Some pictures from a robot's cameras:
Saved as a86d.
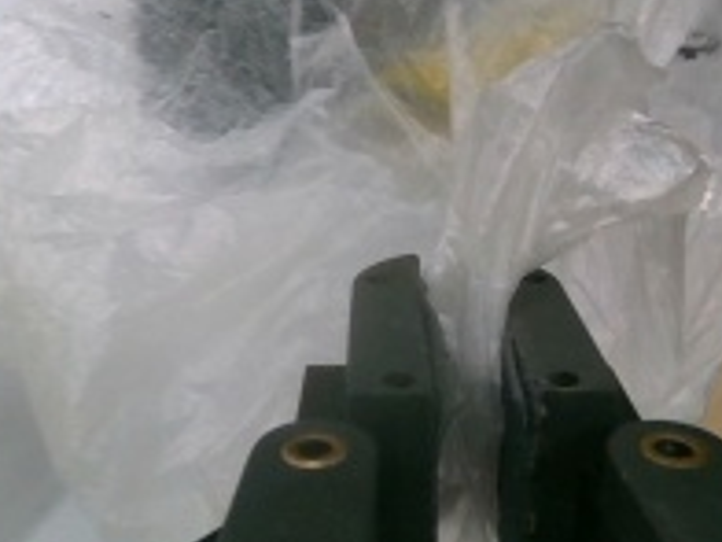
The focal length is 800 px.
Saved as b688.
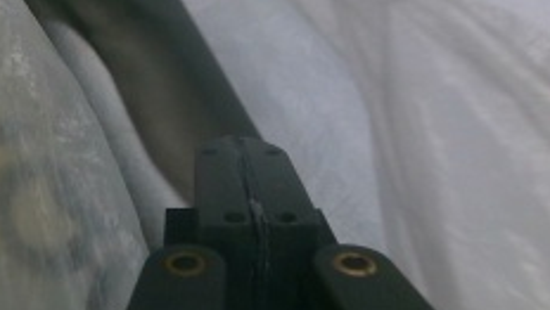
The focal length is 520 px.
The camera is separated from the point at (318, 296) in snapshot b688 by 7.1 centimeters.
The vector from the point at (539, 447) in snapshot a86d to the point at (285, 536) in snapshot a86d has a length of 2.8 centimeters.
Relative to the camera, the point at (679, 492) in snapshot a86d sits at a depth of 6.5 centimeters.
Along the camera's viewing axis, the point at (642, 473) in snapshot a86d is 6.7 centimeters out.
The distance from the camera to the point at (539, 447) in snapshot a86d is 7.7 centimeters.
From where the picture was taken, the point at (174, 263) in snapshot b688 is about 7.2 centimeters away.
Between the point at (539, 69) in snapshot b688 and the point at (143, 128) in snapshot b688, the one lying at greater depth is the point at (539, 69) in snapshot b688.
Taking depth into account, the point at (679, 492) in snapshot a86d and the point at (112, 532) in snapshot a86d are 14.1 centimeters apart.
